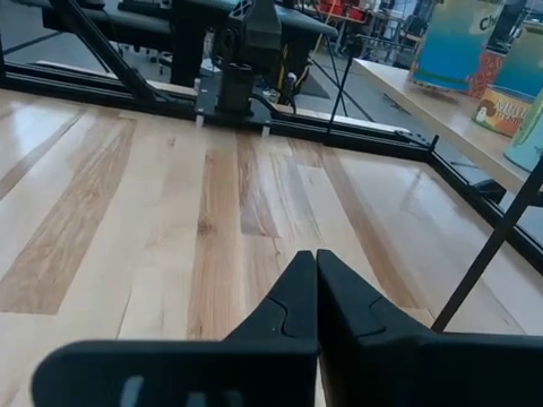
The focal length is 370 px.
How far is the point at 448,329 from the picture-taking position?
316mm

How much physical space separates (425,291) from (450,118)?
0.558 ft

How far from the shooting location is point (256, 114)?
613mm

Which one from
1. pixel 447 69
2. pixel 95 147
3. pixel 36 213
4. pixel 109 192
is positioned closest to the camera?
pixel 36 213

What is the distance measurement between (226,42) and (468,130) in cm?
37.2

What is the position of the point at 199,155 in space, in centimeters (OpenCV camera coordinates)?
(-9.7, -6.5, 49.9)

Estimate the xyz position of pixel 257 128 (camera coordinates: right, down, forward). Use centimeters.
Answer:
(-2.3, -12.4, 60.8)

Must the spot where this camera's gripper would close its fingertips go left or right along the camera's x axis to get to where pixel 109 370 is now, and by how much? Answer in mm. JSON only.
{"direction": "left", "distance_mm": 28}

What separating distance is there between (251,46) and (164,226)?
0.310 m

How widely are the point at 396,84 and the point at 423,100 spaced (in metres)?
0.064

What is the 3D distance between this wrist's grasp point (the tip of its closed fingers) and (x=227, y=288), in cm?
20.6

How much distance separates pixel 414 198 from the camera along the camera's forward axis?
530 millimetres

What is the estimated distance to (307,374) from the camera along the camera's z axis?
0.036 meters

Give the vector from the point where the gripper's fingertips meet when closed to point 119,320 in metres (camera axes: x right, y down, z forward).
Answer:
(-0.118, 0.062, 0.146)

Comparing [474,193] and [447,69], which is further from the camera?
[474,193]

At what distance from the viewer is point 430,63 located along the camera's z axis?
42.4cm

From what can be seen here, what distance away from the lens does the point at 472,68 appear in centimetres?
40.4

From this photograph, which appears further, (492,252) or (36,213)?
(36,213)

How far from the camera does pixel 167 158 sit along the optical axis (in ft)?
1.544

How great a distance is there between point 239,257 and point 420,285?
180 millimetres

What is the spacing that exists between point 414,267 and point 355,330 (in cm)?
35.1

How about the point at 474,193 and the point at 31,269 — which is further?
the point at 474,193

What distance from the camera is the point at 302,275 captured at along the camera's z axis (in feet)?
0.280

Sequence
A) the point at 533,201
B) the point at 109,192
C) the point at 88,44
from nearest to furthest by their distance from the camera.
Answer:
the point at 533,201 → the point at 109,192 → the point at 88,44

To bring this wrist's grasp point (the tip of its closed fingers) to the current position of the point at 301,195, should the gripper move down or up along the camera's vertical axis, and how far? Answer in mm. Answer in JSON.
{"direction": "up", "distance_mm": 30}

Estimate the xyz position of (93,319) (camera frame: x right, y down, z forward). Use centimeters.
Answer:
(-12.2, 7.9, 25.2)

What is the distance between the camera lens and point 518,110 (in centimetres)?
33.0
